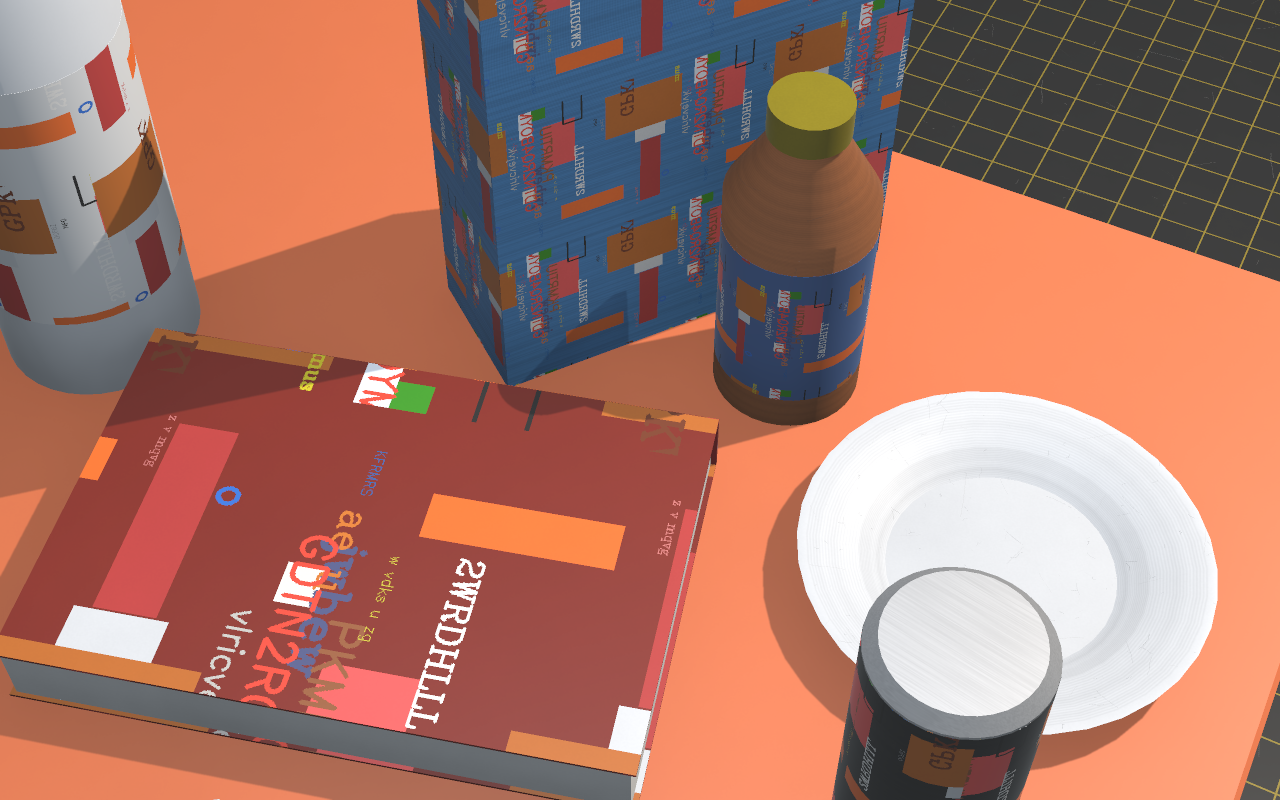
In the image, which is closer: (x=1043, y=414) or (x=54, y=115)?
(x=54, y=115)

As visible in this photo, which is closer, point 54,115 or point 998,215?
point 54,115

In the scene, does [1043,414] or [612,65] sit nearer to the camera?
[612,65]

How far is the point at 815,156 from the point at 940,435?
0.425ft

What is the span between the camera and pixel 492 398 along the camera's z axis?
674mm

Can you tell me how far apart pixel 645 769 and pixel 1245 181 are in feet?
4.18

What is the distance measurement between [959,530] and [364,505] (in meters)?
0.21

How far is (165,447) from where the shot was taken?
658 mm

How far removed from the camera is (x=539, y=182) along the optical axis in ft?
2.09

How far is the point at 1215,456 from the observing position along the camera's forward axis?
2.270 ft

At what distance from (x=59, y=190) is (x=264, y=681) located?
184mm

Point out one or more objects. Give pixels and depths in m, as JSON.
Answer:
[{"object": "book", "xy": [373, 567], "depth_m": 0.625}]

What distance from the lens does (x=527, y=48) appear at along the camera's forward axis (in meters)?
0.59

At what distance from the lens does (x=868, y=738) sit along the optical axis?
49.4 cm

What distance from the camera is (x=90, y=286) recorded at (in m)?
0.67

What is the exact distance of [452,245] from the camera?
71.3 centimetres

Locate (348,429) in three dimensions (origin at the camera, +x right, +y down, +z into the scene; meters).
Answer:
(-0.106, 0.011, 0.664)

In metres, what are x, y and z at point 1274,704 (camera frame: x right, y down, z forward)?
(0.465, 0.223, 1.343)
